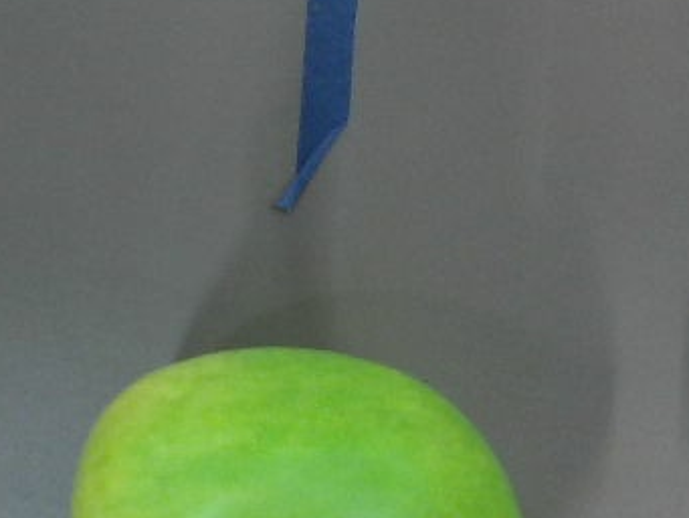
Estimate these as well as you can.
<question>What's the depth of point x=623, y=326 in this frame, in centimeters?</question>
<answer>19.3 cm</answer>
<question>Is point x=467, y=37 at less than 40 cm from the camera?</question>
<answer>Yes</answer>
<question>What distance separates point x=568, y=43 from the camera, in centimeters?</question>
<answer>18.8 cm</answer>
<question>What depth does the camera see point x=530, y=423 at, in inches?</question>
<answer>7.7 in</answer>
